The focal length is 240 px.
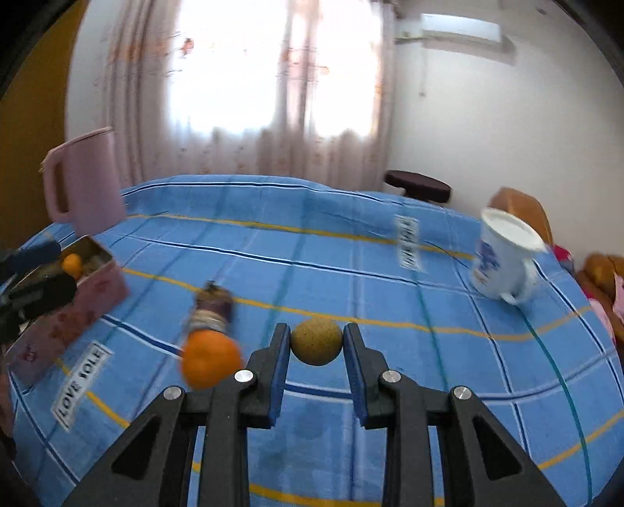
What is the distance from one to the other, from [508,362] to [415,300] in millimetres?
129

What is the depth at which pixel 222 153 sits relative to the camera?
3.618 feet

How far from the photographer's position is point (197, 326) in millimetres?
159

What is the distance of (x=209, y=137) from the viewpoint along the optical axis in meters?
1.00

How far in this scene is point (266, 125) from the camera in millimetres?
1217

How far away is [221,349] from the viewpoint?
13.9cm

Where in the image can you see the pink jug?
(84, 179)

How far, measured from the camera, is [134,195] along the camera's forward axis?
16.77 inches

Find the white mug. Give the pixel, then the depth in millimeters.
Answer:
[503, 257], 220 millimeters

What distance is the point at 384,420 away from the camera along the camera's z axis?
64 mm

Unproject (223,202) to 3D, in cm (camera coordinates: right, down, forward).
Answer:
(-15.7, -11.3, 38.2)

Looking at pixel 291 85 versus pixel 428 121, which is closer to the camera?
pixel 291 85

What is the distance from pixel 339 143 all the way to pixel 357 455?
1961 millimetres

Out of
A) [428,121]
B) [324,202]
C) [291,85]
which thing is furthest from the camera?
[428,121]

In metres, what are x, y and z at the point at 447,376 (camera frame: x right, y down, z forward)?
(0.110, 0.089, 0.161)

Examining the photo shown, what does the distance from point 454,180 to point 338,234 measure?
2192mm

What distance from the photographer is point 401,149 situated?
7.007 ft

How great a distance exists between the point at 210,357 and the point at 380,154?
2.39m
